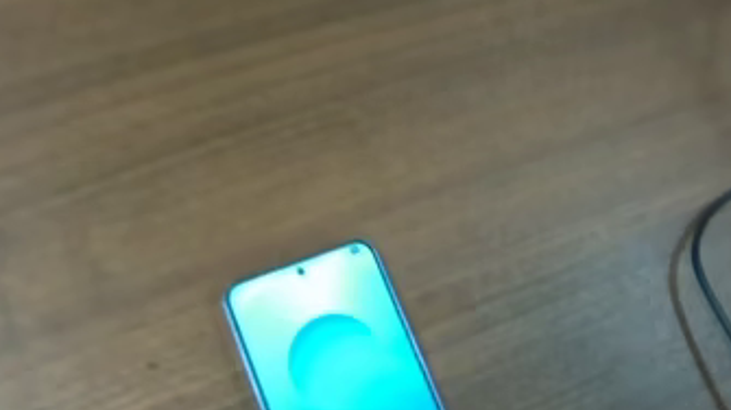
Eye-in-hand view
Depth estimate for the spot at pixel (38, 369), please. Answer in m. 0.277 m
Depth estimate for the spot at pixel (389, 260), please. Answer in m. 0.328 m
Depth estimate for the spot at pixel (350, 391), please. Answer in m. 0.296 m
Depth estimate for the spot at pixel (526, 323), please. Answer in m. 0.334 m
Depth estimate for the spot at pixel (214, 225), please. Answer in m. 0.314 m
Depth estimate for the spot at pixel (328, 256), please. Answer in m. 0.312 m
